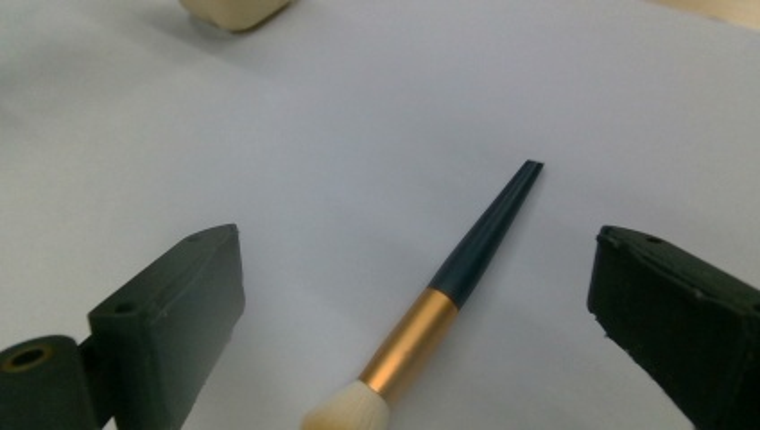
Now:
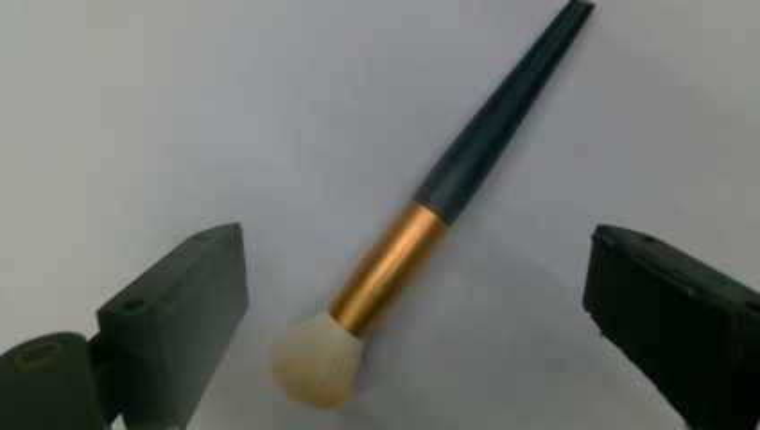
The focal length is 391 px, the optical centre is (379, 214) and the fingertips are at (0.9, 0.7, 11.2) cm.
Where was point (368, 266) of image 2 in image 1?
[391, 341]
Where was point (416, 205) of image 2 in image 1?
[431, 290]
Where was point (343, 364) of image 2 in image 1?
[373, 419]
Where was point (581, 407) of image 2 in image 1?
out of view
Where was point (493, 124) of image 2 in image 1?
[484, 233]
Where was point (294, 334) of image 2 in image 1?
[326, 402]
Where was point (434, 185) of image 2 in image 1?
[444, 276]
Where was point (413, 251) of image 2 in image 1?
[429, 327]
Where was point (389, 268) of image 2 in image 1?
[411, 340]
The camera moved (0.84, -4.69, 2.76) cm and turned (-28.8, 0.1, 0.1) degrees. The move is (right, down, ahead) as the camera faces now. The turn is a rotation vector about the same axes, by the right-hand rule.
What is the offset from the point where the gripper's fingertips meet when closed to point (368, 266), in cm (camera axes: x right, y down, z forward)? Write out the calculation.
Same point in image 1: (391, 341)
Lens distortion: small
With the camera's turn undone = (391, 341) rotated by (28.8, -0.1, -0.1) degrees = (390, 139)
Disparity in y = 139 - 266 = -127 px
Pixels from centre = 139 - 214 = -75 px
Depth = (focal length · move down - pixels from centre · move ahead) / disparity = (391 · (-4.69) - (-75) · 2.76) / (-127) = (-1833.79 - (-207)) / (-127) = -1626.79 / (-127) = 12.8 cm
Right of the camera = (x - centre x) · depth / focal length = (368 - 379) · 12.8 / 391 = -0.4 cm
Down from the camera = (y - centre y) · depth / focal length = (266 - 214) · 12.8 / 391 = 1.7 cm
From the fingertips = (right, down, depth) - fingertips = (-0.4, 1.7, 12.8) - (0.9, 0.7, 11.2) = (-1.3, 1.0, 1.6) cm
Would closing now pinch that exact spot? maybe
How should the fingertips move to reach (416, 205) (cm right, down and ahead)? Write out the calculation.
Same point in image 1: (431, 290)
Lens distortion: small
With the camera's turn undone = (431, 290) rotated by (28.8, -0.1, -0.1) degrees = (432, 88)
Disparity in y = 88 - 205 = -117 px
Pixels from centre = 88 - 214 = -126 px
Depth = (focal length · move down - pixels from centre · move ahead) / disparity = (391 · (-4.69) - (-126) · 2.76) / (-117) = (-1833.79 - (-347.76)) / (-117) = -1486.03 / (-117) = 12.7 cm
Right of the camera = (x - centre x) · depth / focal length = (416 - 379) · 12.7 / 391 = 1.2 cm
Down from the camera = (y - centre y) · depth / focal length = (205 - 214) · 12.7 / 391 = -0.3 cm
From the fingertips = (right, down, depth) - fingertips = (1.2, -0.3, 12.7) - (0.9, 0.7, 11.2) = (0.3, -1.0, 1.5) cm
Would closing now pinch that exact spot? no
